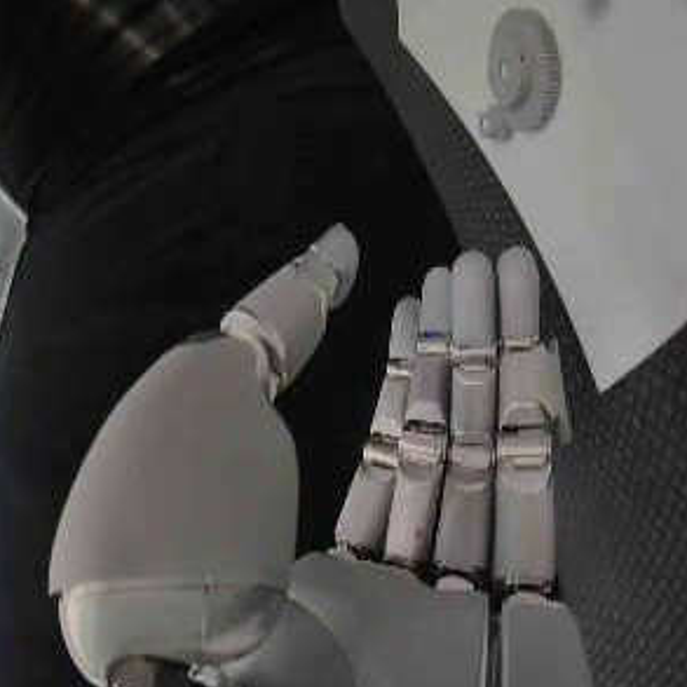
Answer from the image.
Okay, the spot at (287,123) versus the gear @ (521,57): which one's closer to the camera? the gear @ (521,57)
Say the depth of the spot at (507,127). (Unit: m) 0.188 meters
Which of the spot at (577,146) and the spot at (397,52) is at the front, depth-wise? the spot at (577,146)
How far are the gear @ (521,57) and the spot at (507,127) from each other? (Unit: m) 0.050 meters
